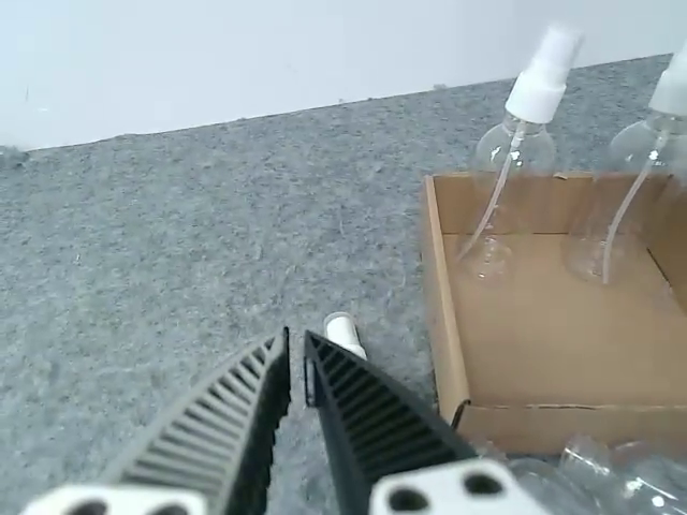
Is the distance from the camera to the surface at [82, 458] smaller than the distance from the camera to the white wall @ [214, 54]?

yes

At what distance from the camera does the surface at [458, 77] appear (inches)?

17.5 in

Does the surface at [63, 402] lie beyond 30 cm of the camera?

no

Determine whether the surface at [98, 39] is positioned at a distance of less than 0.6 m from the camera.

yes

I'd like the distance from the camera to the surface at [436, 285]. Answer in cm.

23.2 cm

